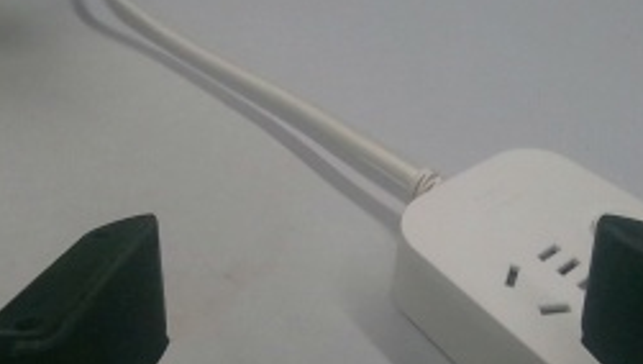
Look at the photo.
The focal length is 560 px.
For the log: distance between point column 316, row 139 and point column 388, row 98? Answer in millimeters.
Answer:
About 47 mm apart.
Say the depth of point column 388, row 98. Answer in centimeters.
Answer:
27 cm.
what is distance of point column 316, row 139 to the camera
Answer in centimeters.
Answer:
Roughly 25 cm.
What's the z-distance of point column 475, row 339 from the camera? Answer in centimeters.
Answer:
It's 14 cm away.
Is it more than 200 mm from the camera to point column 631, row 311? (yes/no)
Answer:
no
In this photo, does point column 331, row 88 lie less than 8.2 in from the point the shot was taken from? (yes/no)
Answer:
no
